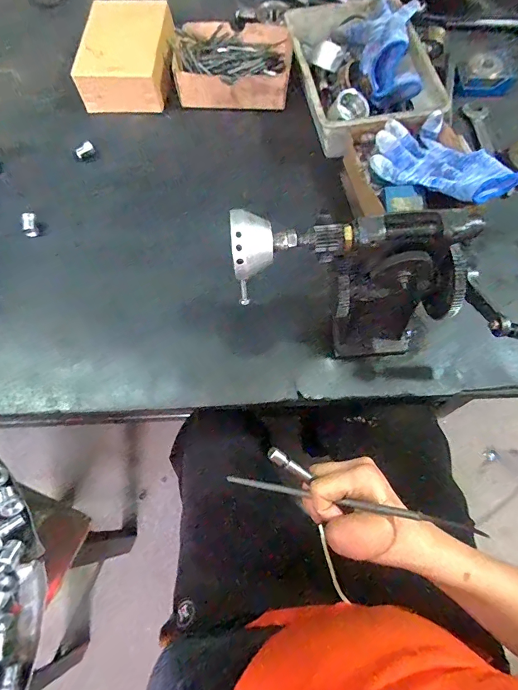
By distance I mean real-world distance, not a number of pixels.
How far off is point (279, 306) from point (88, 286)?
0.277m

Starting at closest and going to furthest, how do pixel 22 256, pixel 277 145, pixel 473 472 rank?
pixel 22 256 → pixel 277 145 → pixel 473 472

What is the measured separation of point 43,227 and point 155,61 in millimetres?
285

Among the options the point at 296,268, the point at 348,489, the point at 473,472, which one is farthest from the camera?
the point at 473,472

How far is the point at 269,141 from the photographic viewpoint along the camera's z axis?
0.607m

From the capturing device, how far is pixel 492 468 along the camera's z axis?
1.009 meters

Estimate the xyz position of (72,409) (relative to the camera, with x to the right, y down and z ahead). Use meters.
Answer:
(-0.205, 0.070, 0.440)

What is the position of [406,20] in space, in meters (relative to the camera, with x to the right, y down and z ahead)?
(0.199, -0.439, 0.544)

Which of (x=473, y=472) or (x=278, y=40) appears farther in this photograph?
(x=473, y=472)

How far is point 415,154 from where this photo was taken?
51.2 centimetres

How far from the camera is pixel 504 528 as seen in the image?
1001mm

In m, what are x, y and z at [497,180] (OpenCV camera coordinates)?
(0.273, -0.188, 0.459)

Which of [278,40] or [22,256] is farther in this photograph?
[278,40]

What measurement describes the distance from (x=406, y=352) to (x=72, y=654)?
33.33 inches

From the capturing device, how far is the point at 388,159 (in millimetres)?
516

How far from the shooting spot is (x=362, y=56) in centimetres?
54.6

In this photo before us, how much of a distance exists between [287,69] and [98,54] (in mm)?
269

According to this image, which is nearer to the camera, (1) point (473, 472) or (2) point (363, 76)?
(2) point (363, 76)

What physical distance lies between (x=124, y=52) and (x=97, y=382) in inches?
18.61

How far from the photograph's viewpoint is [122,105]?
1.936 ft

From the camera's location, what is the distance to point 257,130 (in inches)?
23.87

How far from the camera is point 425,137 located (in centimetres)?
52.8

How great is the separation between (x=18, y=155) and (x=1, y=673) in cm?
61.9
